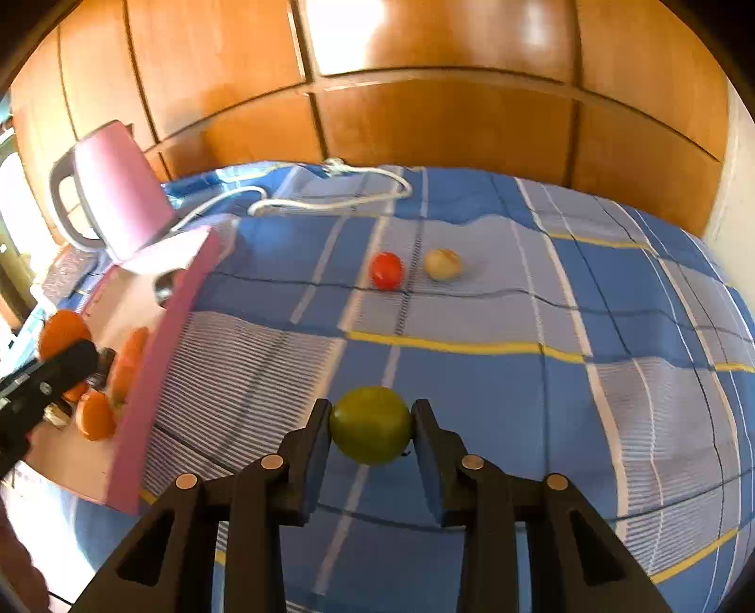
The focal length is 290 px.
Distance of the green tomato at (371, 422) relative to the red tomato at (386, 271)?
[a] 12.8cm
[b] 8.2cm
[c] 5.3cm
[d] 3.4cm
[a]

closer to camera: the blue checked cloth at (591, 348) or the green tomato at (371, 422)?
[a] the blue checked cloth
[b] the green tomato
[b]

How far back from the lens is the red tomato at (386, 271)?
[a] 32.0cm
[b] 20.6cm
[b]

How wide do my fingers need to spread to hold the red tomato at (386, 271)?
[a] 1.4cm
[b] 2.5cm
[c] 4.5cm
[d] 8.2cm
[b]

